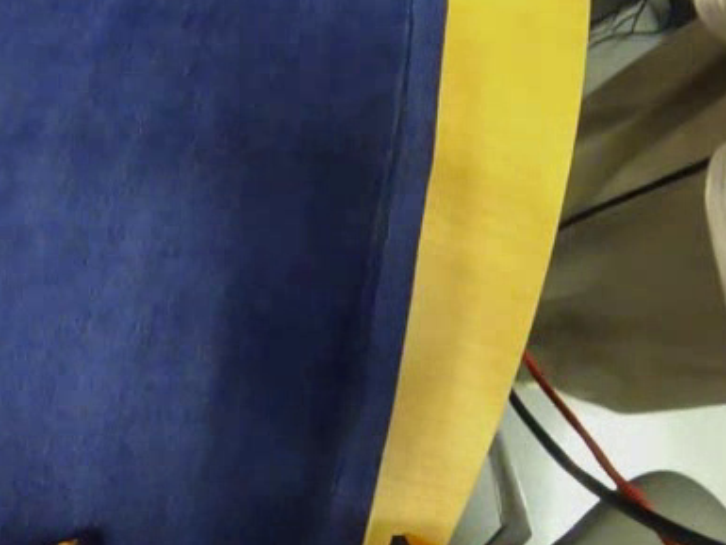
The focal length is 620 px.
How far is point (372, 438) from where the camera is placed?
0.438 feet

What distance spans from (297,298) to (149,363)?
3.8cm

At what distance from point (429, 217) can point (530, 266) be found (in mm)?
31

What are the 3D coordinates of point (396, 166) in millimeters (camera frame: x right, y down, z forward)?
(9, -31, 155)

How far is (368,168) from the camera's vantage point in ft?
0.502

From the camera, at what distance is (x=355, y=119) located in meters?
0.157

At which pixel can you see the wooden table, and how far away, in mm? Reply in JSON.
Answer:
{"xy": [504, 93], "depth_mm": 169}

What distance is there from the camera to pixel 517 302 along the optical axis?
0.152 m

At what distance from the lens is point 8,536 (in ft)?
0.365

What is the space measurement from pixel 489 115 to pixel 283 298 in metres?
0.084

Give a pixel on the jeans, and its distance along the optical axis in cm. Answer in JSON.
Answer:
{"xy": [91, 185], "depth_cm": 14.1}

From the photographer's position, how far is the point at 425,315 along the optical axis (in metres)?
0.146

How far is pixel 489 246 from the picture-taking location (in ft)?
0.505

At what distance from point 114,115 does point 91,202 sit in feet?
0.097

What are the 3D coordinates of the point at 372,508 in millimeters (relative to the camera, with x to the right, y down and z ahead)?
(4, 62, 132)

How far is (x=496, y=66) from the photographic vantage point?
0.172 m
